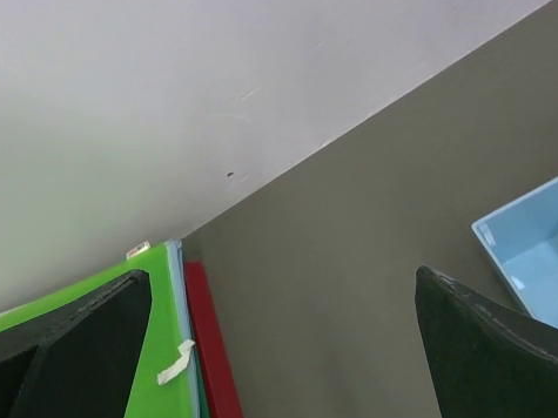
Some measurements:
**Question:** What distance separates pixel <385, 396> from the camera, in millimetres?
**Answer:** 315 mm

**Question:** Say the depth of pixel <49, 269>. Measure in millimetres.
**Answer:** 466 mm

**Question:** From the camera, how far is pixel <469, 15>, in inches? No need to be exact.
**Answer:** 16 in

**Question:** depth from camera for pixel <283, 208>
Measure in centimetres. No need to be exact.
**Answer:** 44 cm

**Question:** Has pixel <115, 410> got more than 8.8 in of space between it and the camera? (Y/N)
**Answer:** N

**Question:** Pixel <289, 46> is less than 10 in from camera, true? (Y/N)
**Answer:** N

